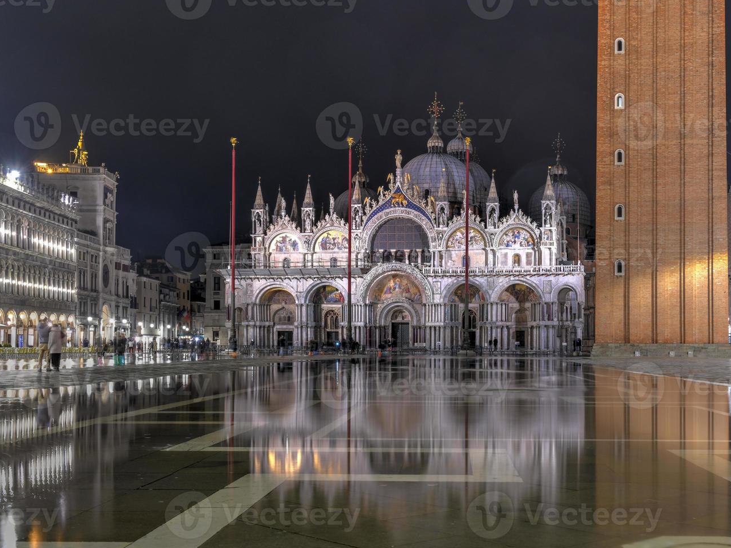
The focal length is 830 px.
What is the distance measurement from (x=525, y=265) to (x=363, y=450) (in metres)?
68.4

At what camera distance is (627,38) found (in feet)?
181

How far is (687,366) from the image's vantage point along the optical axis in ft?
125

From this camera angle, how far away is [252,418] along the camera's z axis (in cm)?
1380

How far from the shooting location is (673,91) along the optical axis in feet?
178

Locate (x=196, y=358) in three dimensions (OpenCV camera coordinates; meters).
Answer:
(-9.94, 5.00, 49.04)

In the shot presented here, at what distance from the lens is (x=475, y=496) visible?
715cm

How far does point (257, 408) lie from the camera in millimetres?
15739

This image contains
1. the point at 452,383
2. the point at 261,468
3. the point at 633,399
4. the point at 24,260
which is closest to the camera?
the point at 261,468

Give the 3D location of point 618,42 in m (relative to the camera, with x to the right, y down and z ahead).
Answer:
(16.96, -15.51, 55.35)

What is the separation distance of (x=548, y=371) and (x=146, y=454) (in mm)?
25947

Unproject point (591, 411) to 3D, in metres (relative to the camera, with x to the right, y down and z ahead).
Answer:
(4.22, 2.56, 15.44)

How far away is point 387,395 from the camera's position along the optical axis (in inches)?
761

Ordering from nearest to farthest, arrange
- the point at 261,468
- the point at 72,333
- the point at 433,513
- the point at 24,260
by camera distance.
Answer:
the point at 433,513 < the point at 261,468 < the point at 24,260 < the point at 72,333

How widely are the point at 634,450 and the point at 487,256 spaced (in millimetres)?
68179

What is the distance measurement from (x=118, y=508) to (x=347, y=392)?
13485 mm

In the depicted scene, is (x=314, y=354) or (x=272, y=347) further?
(x=272, y=347)

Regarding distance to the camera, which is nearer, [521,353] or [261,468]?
[261,468]

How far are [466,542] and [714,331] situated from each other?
174 ft

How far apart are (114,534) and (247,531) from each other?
0.93 metres

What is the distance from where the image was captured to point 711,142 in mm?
53956

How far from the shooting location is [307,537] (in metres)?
5.86

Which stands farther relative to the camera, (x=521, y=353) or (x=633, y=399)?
(x=521, y=353)
